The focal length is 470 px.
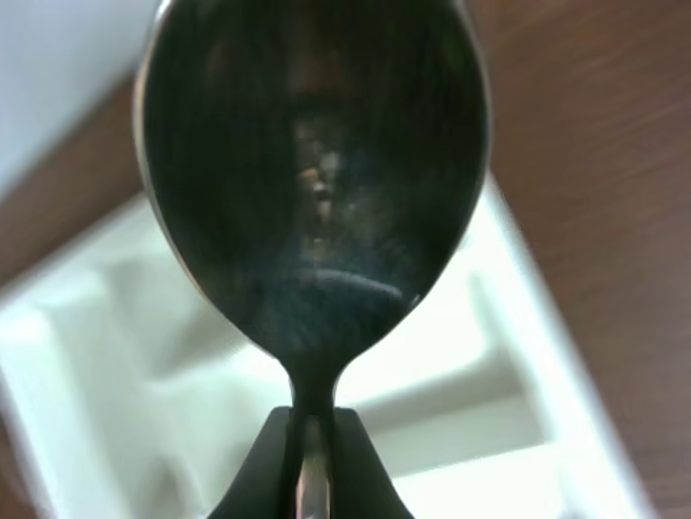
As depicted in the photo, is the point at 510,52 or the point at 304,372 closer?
the point at 304,372

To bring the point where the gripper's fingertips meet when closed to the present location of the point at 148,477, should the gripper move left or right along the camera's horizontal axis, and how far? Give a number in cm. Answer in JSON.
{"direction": "left", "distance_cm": 15.6}

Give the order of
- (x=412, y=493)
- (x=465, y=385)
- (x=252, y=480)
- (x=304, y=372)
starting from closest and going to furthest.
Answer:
(x=252, y=480), (x=304, y=372), (x=465, y=385), (x=412, y=493)

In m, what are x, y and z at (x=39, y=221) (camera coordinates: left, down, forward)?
(0.285, -0.036, 0.411)

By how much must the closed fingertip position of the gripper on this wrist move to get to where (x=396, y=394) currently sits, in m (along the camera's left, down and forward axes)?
(-0.040, 0.052, 0.210)

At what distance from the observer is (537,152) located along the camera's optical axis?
264 mm

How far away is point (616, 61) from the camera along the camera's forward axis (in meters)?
0.247

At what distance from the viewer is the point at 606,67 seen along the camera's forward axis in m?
0.248

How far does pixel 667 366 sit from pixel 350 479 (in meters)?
0.254

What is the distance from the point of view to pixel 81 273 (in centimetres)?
36.0

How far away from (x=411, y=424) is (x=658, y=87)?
0.231 m

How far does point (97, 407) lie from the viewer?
0.371 metres

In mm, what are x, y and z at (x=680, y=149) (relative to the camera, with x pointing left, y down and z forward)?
(-164, -54, 242)

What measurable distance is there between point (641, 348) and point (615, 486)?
0.262 feet

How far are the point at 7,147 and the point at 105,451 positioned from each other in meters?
0.284

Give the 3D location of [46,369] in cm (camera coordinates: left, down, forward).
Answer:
(28.0, 10.3, 41.6)

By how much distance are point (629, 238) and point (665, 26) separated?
10.4 cm

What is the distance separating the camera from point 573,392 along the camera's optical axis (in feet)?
0.884

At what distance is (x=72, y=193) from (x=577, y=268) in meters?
0.392

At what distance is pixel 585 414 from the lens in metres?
0.269

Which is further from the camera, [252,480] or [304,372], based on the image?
[304,372]

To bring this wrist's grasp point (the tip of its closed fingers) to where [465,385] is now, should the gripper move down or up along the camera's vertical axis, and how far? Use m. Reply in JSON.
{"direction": "down", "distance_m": 0.042}

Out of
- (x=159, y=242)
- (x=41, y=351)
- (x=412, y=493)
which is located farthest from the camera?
(x=41, y=351)

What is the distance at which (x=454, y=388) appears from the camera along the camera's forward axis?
291mm

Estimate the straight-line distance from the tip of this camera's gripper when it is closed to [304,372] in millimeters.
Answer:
18

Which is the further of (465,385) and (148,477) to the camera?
(148,477)

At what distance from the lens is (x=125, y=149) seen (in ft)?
1.193
